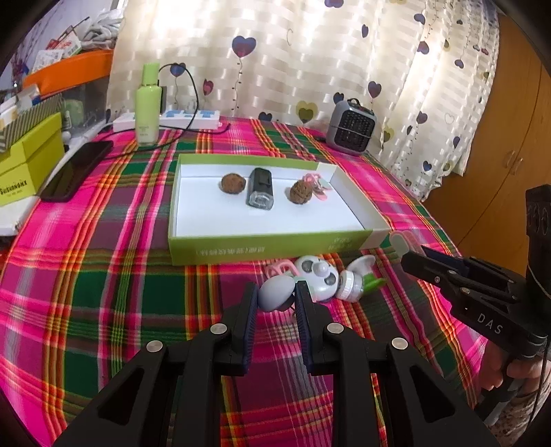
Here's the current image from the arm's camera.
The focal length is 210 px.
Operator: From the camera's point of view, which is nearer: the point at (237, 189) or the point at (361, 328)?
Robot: The point at (361, 328), it seems.
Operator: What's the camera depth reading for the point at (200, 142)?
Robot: Depth: 347 mm.
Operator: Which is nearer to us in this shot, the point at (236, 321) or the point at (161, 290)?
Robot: I'd say the point at (236, 321).
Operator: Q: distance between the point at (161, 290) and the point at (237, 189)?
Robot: Approximately 147 mm.
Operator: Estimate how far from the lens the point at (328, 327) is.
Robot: 78 mm.
